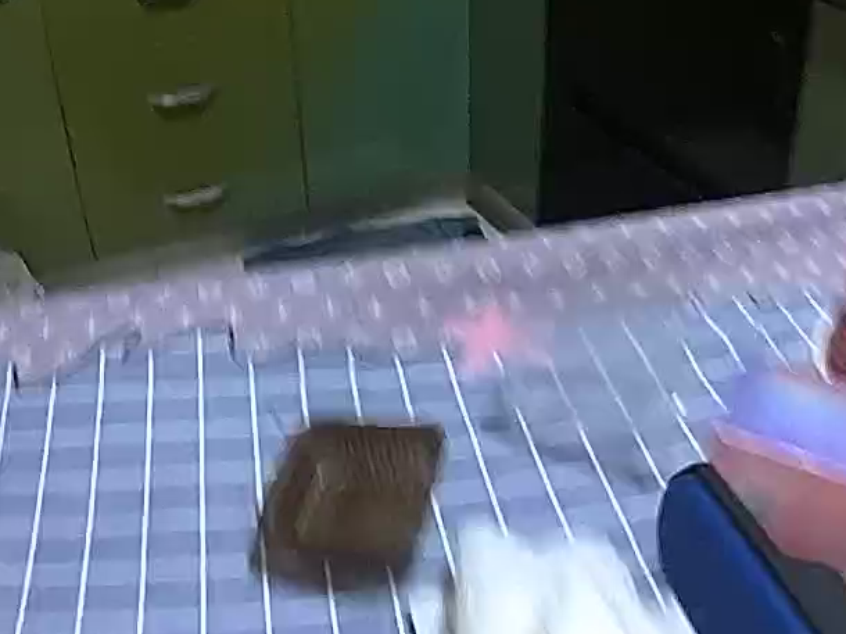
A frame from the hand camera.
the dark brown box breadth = 0.071 m
